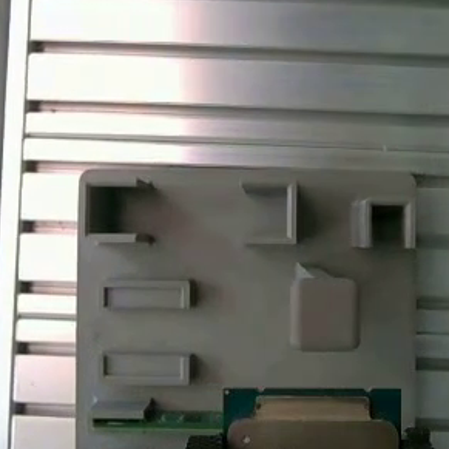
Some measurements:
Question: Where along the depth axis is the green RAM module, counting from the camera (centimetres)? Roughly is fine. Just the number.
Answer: 38

